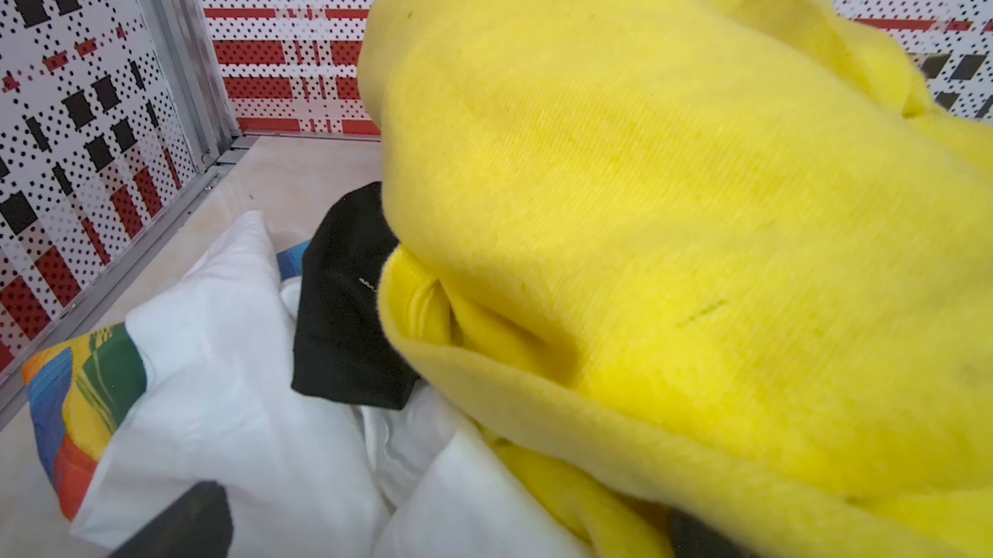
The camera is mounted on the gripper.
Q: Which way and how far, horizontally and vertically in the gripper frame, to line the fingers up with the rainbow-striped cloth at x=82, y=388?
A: left by 13.9 centimetres and down by 3.9 centimetres
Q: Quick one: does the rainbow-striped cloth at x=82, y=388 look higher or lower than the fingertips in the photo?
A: higher
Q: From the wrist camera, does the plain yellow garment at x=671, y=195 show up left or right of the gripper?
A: right
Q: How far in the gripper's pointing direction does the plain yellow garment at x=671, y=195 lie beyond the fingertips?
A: 2.9 centimetres
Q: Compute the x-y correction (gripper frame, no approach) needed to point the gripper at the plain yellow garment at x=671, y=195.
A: right by 4.9 centimetres and up by 5.3 centimetres
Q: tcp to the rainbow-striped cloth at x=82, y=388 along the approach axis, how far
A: 7.7 centimetres
